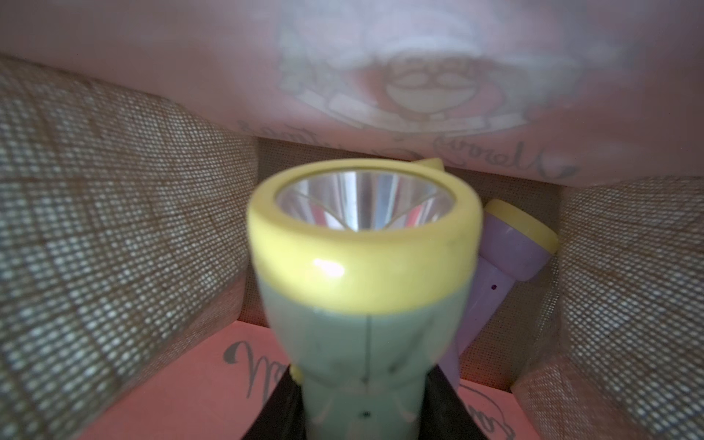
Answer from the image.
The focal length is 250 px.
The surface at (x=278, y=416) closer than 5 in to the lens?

yes

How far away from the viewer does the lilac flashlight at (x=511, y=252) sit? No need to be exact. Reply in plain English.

Roughly 6 in from the viewpoint.

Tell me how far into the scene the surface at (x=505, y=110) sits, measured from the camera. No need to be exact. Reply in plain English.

Approximately 3 in.

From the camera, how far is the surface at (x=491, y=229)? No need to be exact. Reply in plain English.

Close to 6 in.

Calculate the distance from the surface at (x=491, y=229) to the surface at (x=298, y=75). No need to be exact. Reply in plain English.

They're about 5 in apart.

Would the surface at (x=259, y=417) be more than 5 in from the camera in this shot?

no

